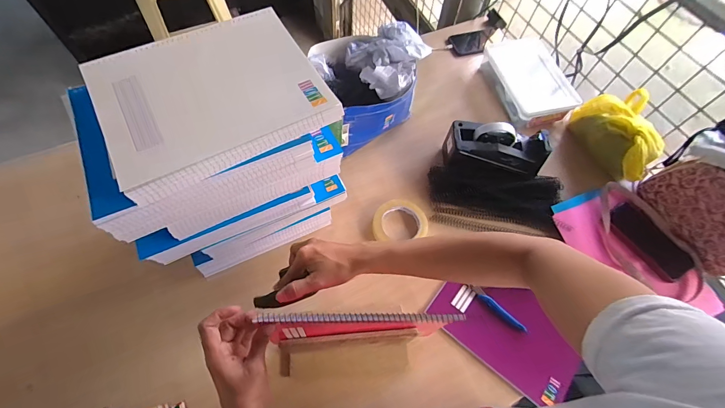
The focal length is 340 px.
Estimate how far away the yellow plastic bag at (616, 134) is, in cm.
72.6
